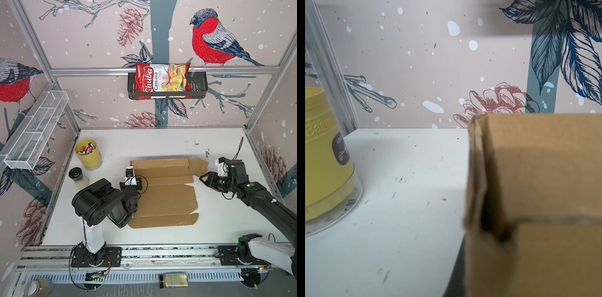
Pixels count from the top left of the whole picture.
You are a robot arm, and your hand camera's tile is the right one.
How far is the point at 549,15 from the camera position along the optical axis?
37.3 centimetres

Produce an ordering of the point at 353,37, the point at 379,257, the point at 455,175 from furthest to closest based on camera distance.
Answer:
1. the point at 353,37
2. the point at 455,175
3. the point at 379,257

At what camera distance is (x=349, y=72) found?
519mm

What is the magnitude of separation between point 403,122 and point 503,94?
329 mm

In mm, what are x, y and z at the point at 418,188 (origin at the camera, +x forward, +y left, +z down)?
(296, 57, 63)

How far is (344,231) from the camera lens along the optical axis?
9.57 inches

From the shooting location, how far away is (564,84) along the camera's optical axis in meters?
0.43

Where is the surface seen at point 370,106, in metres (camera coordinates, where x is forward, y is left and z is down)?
(0.558, 0.255, -0.122)

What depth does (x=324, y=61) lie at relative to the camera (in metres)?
0.49

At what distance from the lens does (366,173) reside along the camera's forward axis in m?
0.35

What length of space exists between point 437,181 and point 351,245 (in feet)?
0.45

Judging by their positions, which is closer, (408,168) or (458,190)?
(458,190)

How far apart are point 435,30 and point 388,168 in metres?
0.34

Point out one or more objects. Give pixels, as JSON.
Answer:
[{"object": "cardboard", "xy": [598, 192]}]

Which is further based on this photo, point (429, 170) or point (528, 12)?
point (528, 12)

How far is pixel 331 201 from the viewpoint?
24.2cm

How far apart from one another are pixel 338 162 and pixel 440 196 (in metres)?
0.14

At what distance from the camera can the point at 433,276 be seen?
18.1 cm
